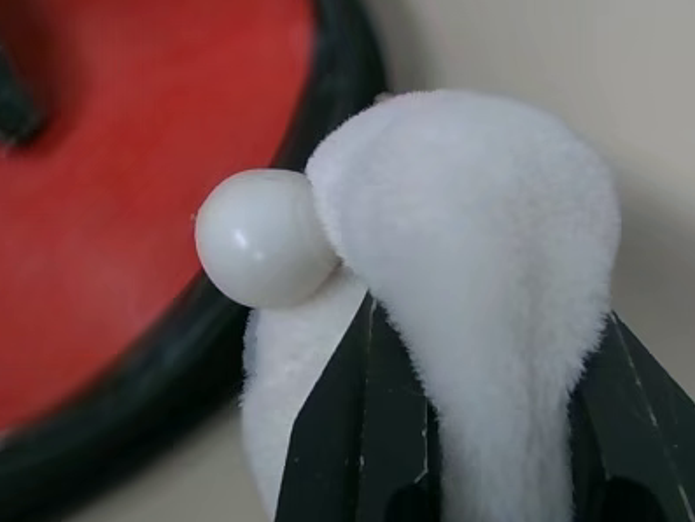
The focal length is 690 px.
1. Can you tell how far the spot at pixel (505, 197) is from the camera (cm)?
7.0 centimeters
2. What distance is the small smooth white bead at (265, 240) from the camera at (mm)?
92 millimeters
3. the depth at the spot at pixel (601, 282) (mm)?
71 millimeters
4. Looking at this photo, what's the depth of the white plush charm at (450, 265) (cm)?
6.8 centimeters
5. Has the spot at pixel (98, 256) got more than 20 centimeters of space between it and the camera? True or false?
false
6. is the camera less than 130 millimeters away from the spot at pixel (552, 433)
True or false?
true
